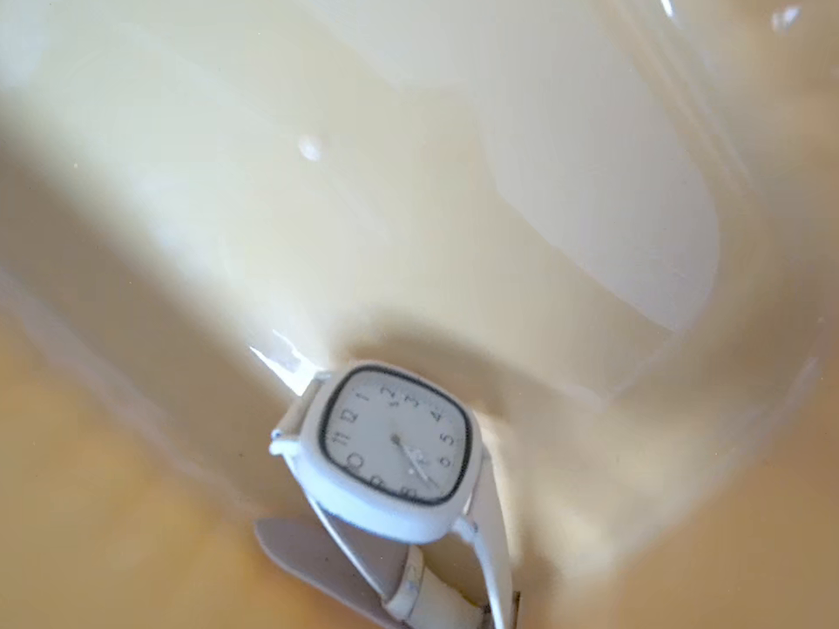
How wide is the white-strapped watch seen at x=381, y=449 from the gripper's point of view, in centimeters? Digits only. 6
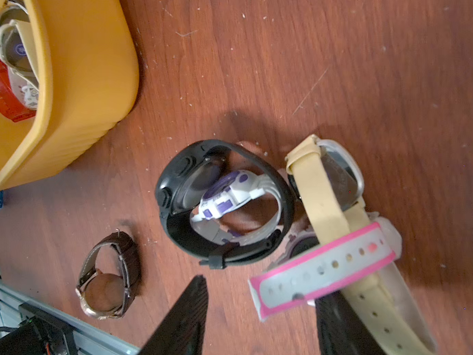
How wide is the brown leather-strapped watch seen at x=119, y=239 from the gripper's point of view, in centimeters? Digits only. 5
